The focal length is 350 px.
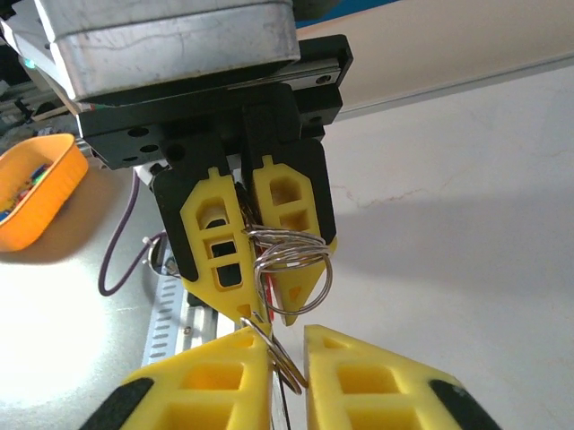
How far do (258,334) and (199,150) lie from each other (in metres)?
0.064

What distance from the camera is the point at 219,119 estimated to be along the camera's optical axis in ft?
0.393

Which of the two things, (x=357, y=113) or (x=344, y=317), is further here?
(x=357, y=113)

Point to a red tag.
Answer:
(269, 291)

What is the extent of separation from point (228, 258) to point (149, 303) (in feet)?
1.221

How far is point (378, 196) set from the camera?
471 millimetres

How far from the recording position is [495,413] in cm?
28.8

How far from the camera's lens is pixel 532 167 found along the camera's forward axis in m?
0.442

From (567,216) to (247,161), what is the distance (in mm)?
419

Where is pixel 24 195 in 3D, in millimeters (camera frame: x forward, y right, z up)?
(659, -492, 36)

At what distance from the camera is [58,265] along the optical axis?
1.748 ft

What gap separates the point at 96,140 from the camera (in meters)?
0.112

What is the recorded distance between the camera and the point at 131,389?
6.1 cm

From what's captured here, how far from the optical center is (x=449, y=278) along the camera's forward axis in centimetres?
37.3

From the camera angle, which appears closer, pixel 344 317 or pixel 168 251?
pixel 344 317

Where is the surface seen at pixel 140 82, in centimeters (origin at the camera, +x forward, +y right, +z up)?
(5.9, -2.4, 2.2)

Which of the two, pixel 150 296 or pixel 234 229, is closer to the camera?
pixel 234 229

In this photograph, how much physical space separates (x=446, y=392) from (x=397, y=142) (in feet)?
1.680

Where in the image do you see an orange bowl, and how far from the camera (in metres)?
(36, 188), 0.563 metres
